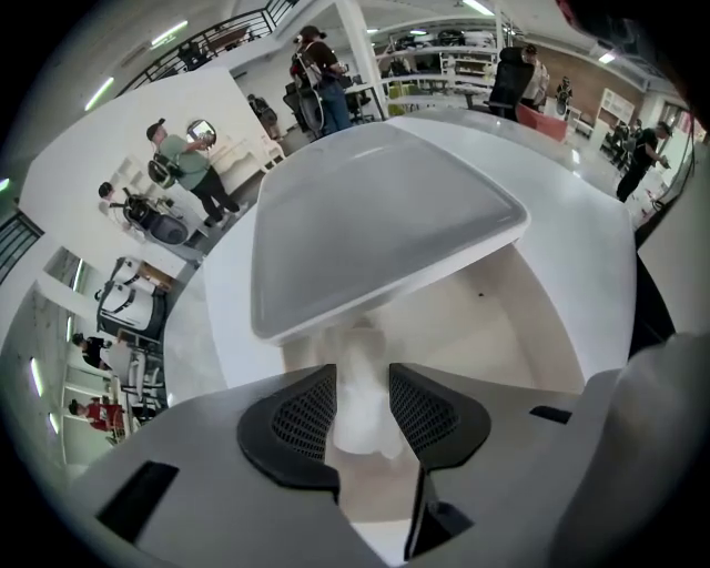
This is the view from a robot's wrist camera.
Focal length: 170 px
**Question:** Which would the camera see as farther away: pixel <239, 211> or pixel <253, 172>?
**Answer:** pixel <253, 172>

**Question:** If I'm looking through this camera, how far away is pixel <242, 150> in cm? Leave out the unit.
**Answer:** 184

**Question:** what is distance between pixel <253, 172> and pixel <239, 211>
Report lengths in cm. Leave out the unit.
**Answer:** 109

